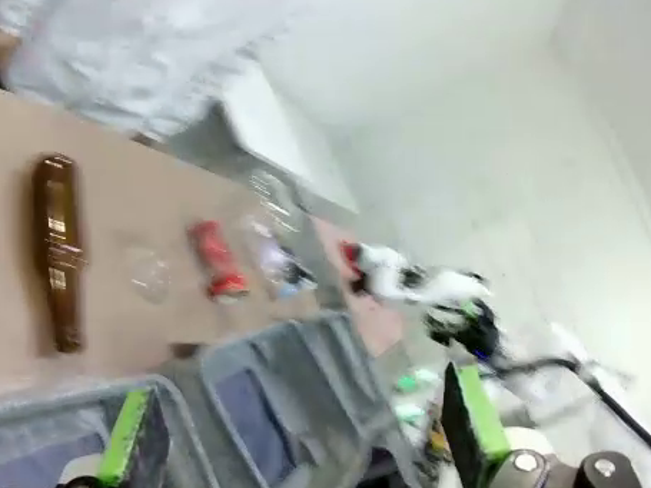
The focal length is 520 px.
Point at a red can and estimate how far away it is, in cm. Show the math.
Pixel: (215, 259)
Endpoints: (204, 221), (231, 298)
Apparent size = √((231 - 204)² + (298 - 221)²) = 82 px
True size ≈ 12.1 cm
Depth = focal length × true size / apparent size = 520 × 12.1 / 82 = 76.7 cm
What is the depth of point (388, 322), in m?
2.480
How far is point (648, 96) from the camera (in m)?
2.424
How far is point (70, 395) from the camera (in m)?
0.321
